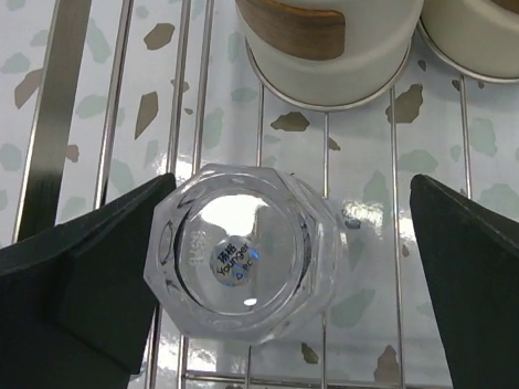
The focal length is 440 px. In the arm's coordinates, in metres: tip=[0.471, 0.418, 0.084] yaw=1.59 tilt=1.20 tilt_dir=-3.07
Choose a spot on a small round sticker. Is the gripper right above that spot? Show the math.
Small round sticker: pixel (234, 256)
Spot straight below the gripper: (291, 186)
Offset right in the picture ≈ -0.011 m
Offset up in the picture ≈ -0.025 m
Picture right, in the arm's axes = (cos(yaw), sin(yaw)) = (cos(1.59), sin(1.59)) = (-0.019, 1.000)
Picture up, in the arm's axes = (-sin(yaw), cos(yaw)) = (-1.000, -0.019)
Move = offset right × picture right + offset up × picture up = -0.011 × (-0.019, 1.000) + (-0.025) × (-1.000, -0.019) = (0.025, -0.011) m
New position = tip + move = (0.471, 0.418) + (0.025, -0.011) = (0.496, 0.407) m
Distance to move = √(0.025² + (-0.011)²) = 0.027 m
Lined up (within 0.02 m)? 0.027 ≥ 0.02, so no
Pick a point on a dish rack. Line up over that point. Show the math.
Dish rack: pixel (393, 127)
Spot straight below the gripper: (291, 186)
Offset right in the picture ≈ 0.043 m
Offset up in the picture ≈ 0.041 m
Picture right, in the arm's axes = (cos(yaw), sin(yaw)) = (cos(1.59), sin(1.59)) = (-0.019, 1.000)
Picture up, in the arm's axes = (-sin(yaw), cos(yaw)) = (-1.000, -0.019)
Move = offset right × picture right + offset up × picture up = 0.043 × (-0.019, 1.000) + 0.041 × (-1.000, -0.019) = (-0.042, 0.042) m
New position = tip + move = (0.471, 0.418) + (-0.042, 0.042) = (0.429, 0.460) m
Distance to move = √((-0.042)² + 0.042²) = 0.059 m
Lined up already (within 0.02 m)? 0.059 ≥ 0.02, so no
